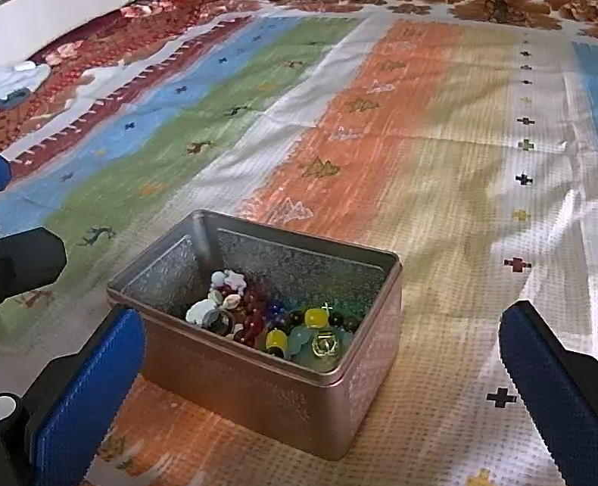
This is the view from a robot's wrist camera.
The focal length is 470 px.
> what's the real distance the surface at x=288, y=441 to the surface at x=469, y=433
(1) 9.3 cm
(2) 4.4 cm
1
> Okay, how far behind the surface at x=469, y=433 does the surface at x=312, y=209 sit?
(1) 77.9 cm
(2) 8.6 cm
(3) 18.0 cm
(4) 37.4 cm
3
> What's the z-distance of the surface at x=501, y=377 from the camera?
(1) 35.2 cm
(2) 24.0 cm
2
> What's the depth of the surface at x=42, y=238 in this frame?
(1) 12.8 cm
(2) 6.3 cm
(3) 26.0 cm
1
